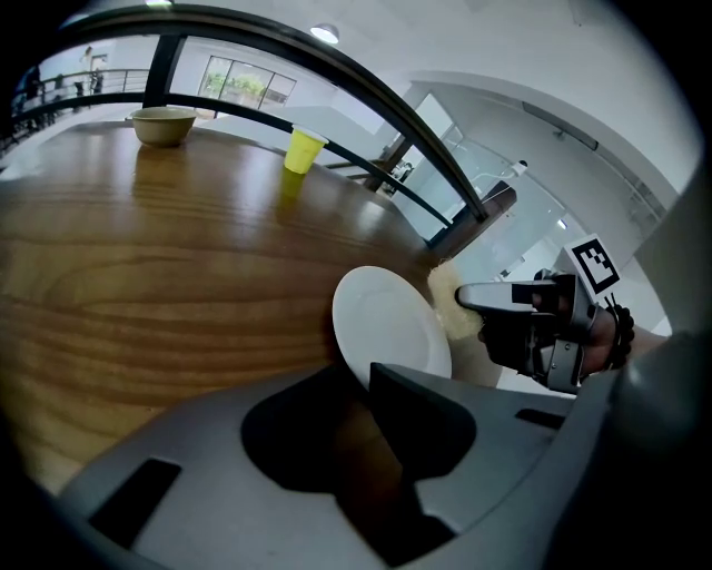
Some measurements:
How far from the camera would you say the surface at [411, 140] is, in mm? 484 mm.
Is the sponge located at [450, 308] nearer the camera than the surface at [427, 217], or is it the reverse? The sponge located at [450, 308].
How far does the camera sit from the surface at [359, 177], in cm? 204 cm.
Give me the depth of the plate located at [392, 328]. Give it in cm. 16 cm.
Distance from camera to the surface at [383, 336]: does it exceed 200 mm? No.
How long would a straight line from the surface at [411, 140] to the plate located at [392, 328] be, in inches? 26 in.
